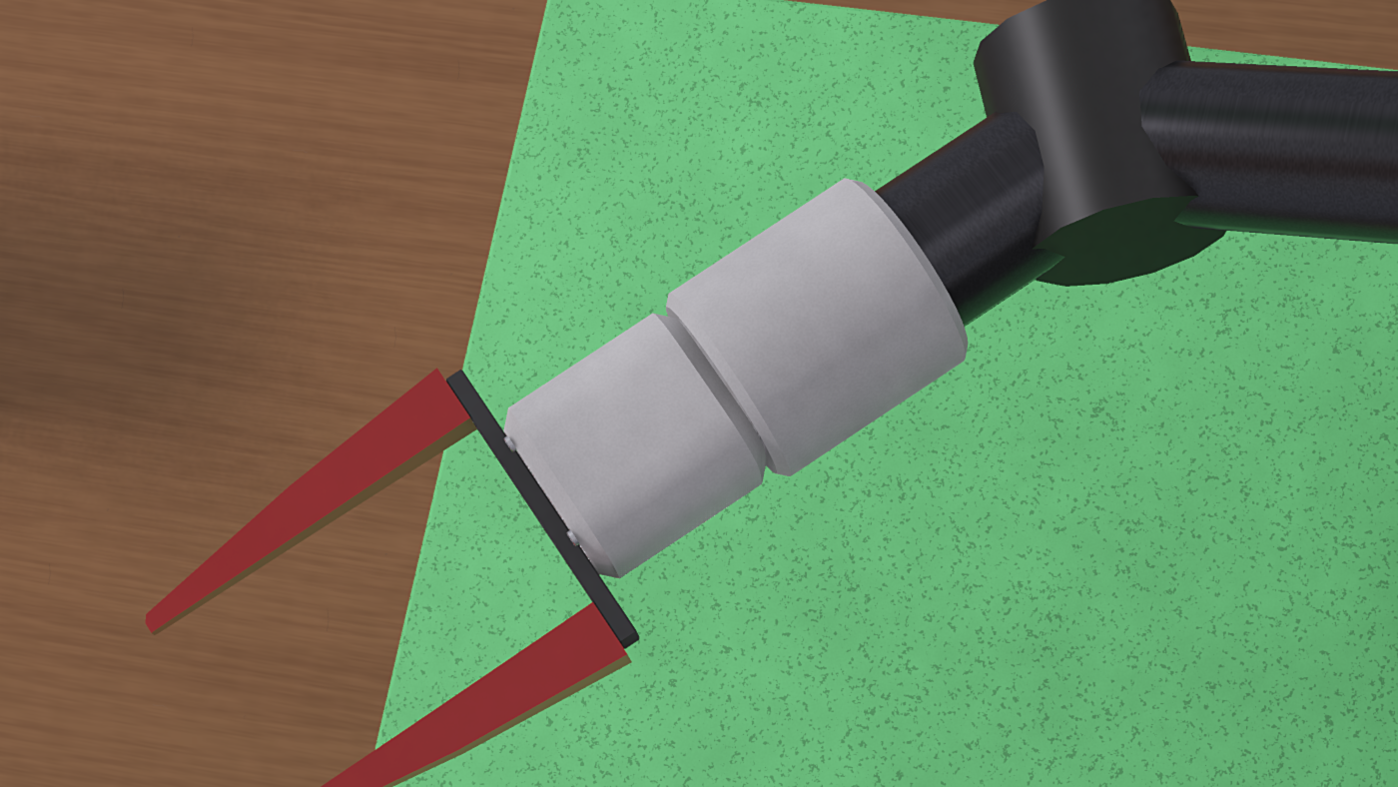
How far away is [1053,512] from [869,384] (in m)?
0.308

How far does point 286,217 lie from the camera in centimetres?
224.6

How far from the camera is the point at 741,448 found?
0.849m

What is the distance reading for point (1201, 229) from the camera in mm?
877

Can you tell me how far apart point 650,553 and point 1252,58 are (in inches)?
17.37

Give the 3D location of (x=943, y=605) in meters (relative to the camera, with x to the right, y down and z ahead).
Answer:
(0.095, 0.083, 1.141)

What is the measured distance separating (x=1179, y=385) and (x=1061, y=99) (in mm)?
315

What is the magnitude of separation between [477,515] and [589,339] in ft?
0.282

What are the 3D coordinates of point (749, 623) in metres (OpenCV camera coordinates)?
(0.020, 0.091, 1.151)

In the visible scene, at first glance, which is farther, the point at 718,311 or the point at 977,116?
the point at 977,116

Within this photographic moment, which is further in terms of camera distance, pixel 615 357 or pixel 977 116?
pixel 977 116

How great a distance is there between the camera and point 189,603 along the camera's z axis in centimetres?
86.7

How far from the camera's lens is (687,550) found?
116.4 centimetres

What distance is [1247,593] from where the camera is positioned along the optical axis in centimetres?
112.3

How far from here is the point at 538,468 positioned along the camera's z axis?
0.850 m

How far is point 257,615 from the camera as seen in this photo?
215.0 cm

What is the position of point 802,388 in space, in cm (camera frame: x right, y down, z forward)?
(3.0, -0.2, 84.6)

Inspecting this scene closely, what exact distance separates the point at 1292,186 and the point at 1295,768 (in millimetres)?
338

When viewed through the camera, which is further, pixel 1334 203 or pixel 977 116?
pixel 977 116

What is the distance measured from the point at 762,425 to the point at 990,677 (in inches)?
12.33

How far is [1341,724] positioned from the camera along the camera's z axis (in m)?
1.102
